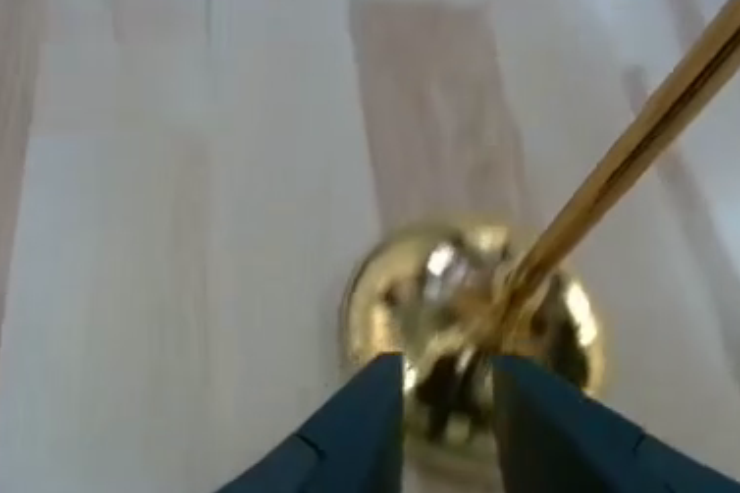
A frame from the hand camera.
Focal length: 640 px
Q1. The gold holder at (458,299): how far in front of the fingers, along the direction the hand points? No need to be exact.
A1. ~5 centimeters

